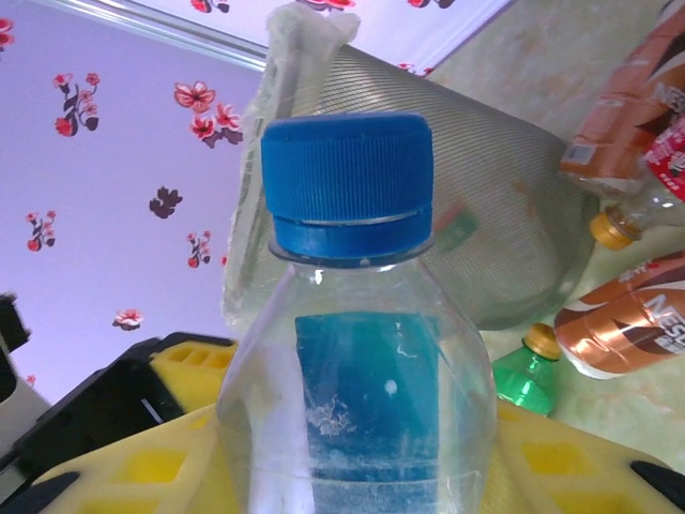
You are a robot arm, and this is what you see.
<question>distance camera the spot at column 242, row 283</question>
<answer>Roughly 0.276 m.</answer>
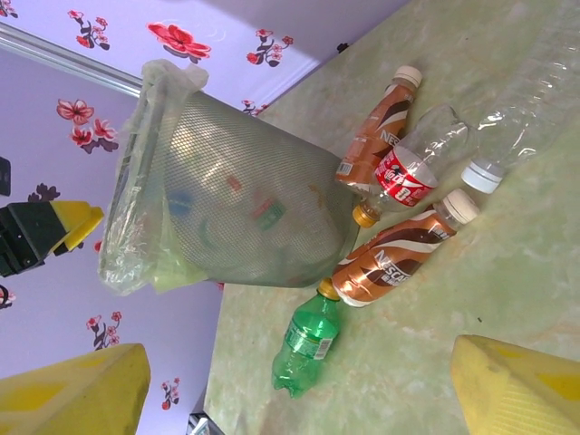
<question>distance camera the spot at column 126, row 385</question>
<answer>Roughly 0.084 m.</answer>
